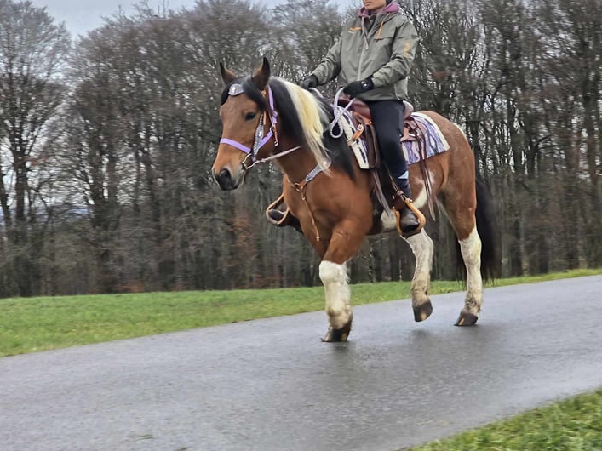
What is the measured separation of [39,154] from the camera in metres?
34.2

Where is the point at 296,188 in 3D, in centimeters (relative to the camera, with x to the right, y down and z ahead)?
(-4, -32, 706)

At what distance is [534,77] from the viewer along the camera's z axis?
32569 millimetres

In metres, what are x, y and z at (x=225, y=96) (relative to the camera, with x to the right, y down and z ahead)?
(-0.63, -1.07, 6.84)

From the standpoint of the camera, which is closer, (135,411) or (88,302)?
(135,411)

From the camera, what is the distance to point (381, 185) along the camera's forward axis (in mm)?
7396

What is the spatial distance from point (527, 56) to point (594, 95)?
3189mm

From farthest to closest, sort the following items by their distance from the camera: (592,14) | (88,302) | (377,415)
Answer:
(592,14)
(88,302)
(377,415)

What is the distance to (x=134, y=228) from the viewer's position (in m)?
34.0

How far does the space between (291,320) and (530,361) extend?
3.74 metres

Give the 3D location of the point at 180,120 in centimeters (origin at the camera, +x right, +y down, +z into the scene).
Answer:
(-492, -428, 3356)

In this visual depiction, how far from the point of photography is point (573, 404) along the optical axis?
15.2ft

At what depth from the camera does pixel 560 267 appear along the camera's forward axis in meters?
33.0

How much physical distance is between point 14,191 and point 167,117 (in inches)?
279

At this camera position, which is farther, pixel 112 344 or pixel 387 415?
pixel 112 344

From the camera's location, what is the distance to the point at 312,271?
107 feet

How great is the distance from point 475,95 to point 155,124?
43.2 ft

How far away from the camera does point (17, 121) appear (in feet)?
115

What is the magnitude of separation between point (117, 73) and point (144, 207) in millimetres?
5966

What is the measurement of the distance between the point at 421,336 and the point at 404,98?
7.36 feet

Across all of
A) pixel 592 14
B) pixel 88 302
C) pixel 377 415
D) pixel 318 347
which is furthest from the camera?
pixel 592 14

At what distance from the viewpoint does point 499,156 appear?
33.8 metres

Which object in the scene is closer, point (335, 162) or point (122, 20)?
point (335, 162)
